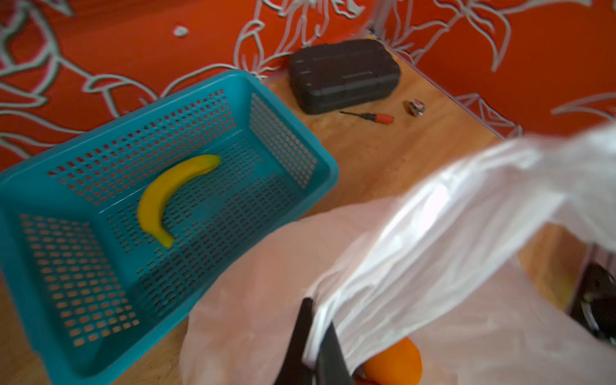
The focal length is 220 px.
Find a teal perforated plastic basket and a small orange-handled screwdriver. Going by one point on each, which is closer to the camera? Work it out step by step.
Teal perforated plastic basket: at (103, 289), depth ≈ 27.3 cm
Small orange-handled screwdriver: at (381, 118), depth ≈ 49.9 cm
Depths: 27.3 < 49.9
Closer: teal perforated plastic basket
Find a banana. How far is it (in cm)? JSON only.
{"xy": [200, 165], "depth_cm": 36.8}
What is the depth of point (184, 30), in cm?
35.7
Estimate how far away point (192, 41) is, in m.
0.376
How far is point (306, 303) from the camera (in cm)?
8.6
